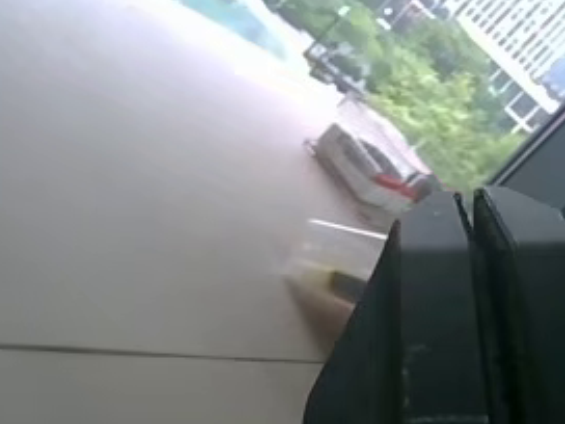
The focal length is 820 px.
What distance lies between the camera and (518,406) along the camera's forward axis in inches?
2.47

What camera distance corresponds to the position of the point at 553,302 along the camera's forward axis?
0.066 m

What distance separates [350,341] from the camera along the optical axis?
7.2 cm

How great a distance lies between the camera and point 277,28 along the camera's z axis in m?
1.180

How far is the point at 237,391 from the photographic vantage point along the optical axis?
34.5 cm

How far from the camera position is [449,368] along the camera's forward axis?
0.064 metres

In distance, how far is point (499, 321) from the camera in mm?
70

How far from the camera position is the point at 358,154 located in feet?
2.240

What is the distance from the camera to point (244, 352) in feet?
1.216

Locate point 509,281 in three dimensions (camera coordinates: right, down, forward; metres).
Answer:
(0.020, 0.006, 0.070)
